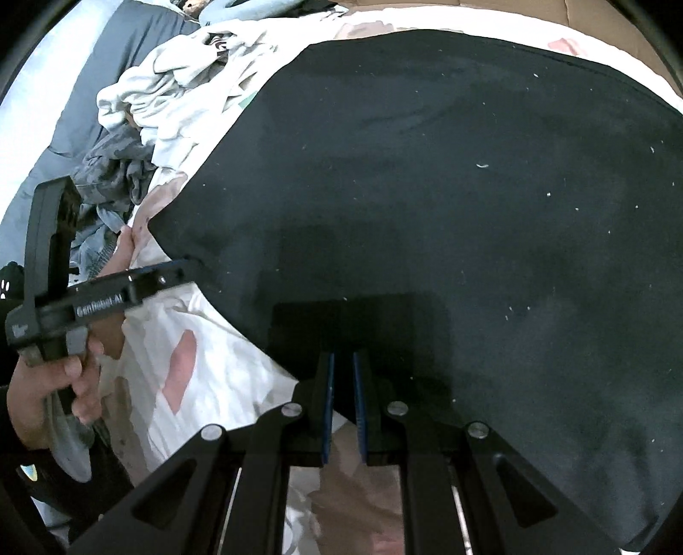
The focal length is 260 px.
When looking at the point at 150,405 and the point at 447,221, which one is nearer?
the point at 447,221

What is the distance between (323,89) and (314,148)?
8.6 cm

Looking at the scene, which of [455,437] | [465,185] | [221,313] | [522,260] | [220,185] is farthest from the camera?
[220,185]

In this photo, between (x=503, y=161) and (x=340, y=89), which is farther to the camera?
(x=340, y=89)

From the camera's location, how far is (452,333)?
10.2 cm

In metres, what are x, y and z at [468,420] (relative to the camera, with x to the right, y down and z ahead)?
(0.052, 0.056, 0.090)

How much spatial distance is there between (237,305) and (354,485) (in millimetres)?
129

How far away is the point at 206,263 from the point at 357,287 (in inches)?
5.21

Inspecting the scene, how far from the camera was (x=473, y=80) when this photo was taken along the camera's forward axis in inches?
4.98

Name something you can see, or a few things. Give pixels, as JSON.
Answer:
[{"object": "dark grey cover", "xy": [107, 51]}]

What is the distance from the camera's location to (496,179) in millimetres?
107

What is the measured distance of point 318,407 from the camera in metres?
0.081

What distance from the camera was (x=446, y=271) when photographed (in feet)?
0.358

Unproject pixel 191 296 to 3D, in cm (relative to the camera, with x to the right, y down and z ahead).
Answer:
(-12.9, 1.0, 19.3)

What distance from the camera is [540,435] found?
74mm

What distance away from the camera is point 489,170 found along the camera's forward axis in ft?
0.360

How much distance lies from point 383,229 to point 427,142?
6.1 cm

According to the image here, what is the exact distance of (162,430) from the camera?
0.609 ft
